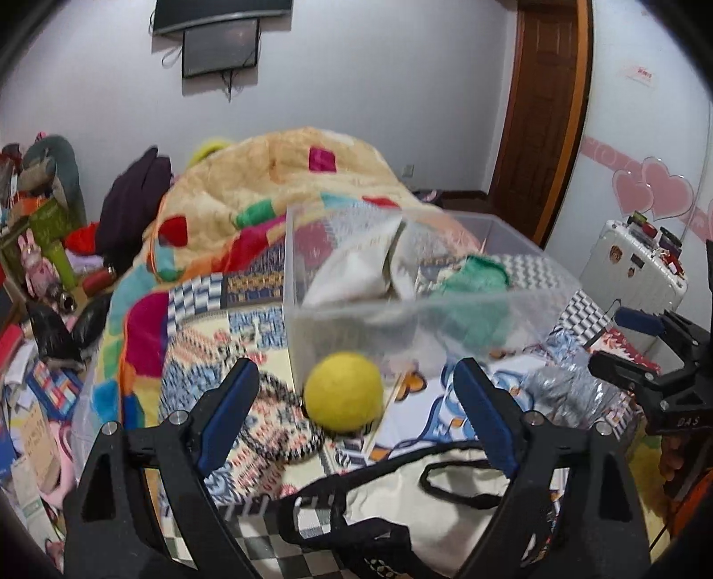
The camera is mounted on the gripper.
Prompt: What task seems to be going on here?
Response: A gripper seems to be reaching for a round ball on a bed, perhaps to pick it up.

Prompt: Depth of the spot at pixel (445,143) minus depth of the yellow felt ball located at (344,392)?
Response: 166.0cm

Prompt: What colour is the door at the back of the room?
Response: Brown

Prompt: What's the 3D distance the bunched yellow patchwork quilt located at (276,187) to the yellow felt ball located at (344,392)?
Response: 62.4cm

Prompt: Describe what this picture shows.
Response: A gripper's two jaws are open around a ball on a cluttered bed, with a clear plastic bin holding cloths behind it, a rumpled quilt and another gripper at the right.

